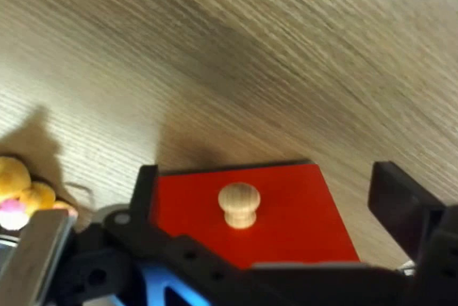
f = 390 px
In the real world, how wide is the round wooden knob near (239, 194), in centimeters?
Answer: 2.1 cm
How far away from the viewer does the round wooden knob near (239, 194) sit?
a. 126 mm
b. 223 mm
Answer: b
